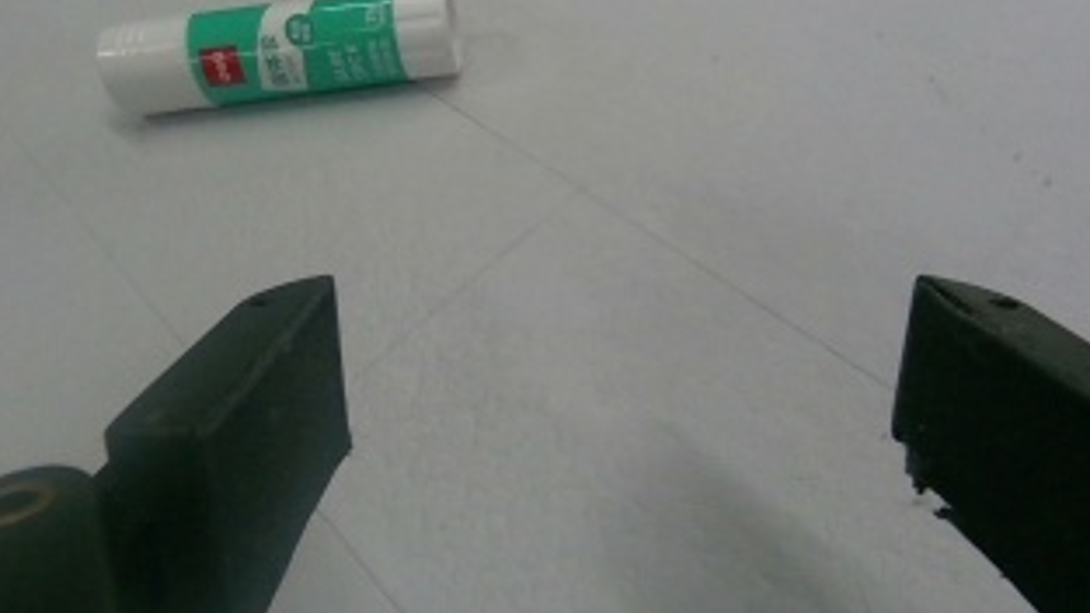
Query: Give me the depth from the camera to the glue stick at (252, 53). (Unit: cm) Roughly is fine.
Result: Depth: 20cm.
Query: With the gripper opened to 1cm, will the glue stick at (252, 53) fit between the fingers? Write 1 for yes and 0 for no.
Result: 0
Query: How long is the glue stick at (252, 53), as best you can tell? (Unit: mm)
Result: It comes to about 98mm.
